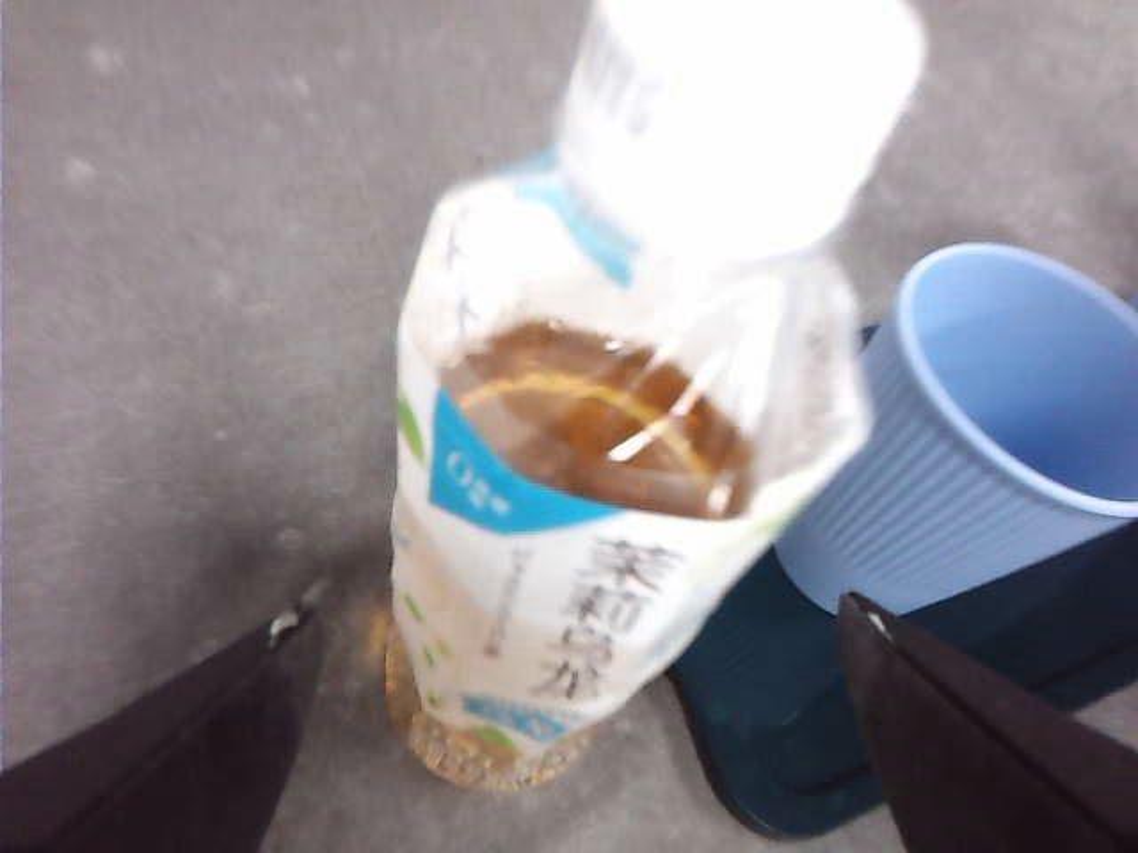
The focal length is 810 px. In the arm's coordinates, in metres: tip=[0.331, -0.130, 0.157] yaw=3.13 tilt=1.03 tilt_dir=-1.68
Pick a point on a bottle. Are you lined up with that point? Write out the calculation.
Bottle: pixel (603, 482)
Where the gripper would land if lowered straight down: (588, 621)
Gap right in the image ≈ -0.006 m
Gap up in the image ≈ -0.002 m
Image right, in the arm's axes = (cos(yaw), sin(yaw)) = (cos(3.13), sin(3.13)) = (-1.000, 0.012)
Image up, in the arm's axes = (-sin(yaw), cos(yaw)) = (-0.012, -1.000)
Move = gap right × image right + gap up × image up = -0.006 × (-1.000, 0.012) + (-0.002) × (-0.012, -1.000) = (0.006, 0.002) m
Target = tip + move = (0.331, -0.130) + (0.006, 0.002) = (0.337, -0.128) m
Distance to move = √(0.006² + 0.002²) = 0.006 m
Lined up (within 0.02 m)? 0.006 < 0.02, so yes
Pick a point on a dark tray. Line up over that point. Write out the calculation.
Dark tray: pixel (799, 709)
Where the gripper would land if lowered straight down: (588, 621)
Gap right in the image ≈ 0.090 m
Gap up in the image ≈ 0.035 m (measured parallel to the ground, though from here the point appears below the landing spot)
Image right, in the arm's axes = (cos(yaw), sin(yaw)) = (cos(3.13), sin(3.13)) = (-1.000, 0.012)
Image up, in the arm's axes = (-sin(yaw), cos(yaw)) = (-0.012, -1.000)
Move = gap right × image right + gap up × image up = 0.090 × (-1.000, 0.012) + 0.035 × (-0.012, -1.000) = (-0.090, -0.034) m
Target = tip + move = (0.331, -0.130) + (-0.090, -0.034) = (0.241, -0.164) m
Distance to move = √((-0.090)² + (-0.034)²) = 0.096 m
Lined up before moving (within 0.02 m)? 0.096 ≥ 0.02, so no
